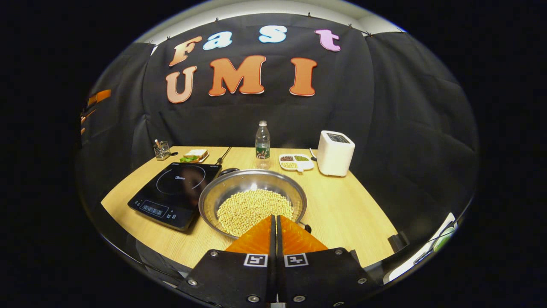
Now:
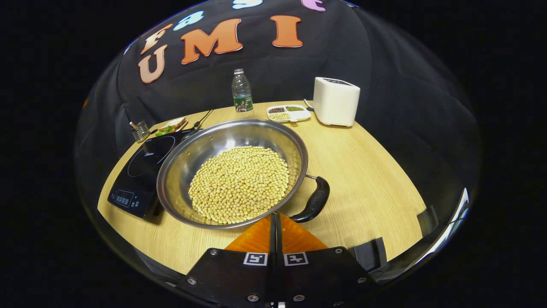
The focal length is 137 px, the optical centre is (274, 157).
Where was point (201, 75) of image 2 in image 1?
[225, 111]
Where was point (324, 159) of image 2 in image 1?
[319, 202]
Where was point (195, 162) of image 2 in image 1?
[227, 192]
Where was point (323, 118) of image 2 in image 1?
[323, 170]
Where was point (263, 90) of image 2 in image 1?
[277, 136]
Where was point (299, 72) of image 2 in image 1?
[309, 121]
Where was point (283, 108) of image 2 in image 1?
[292, 157]
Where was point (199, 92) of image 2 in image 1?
[221, 127]
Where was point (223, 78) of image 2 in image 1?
[243, 119]
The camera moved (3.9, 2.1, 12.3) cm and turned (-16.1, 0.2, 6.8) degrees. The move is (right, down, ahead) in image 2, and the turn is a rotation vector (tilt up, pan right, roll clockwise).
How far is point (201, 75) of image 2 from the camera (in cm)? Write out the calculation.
In image 1: (225, 111)
Lens distortion: too large to triangulate
Estimated depth ≈ 52.5 cm
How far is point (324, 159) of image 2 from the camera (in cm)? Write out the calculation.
In image 1: (319, 202)
Lens distortion: too large to triangulate
Estimated depth ≈ 28.9 cm
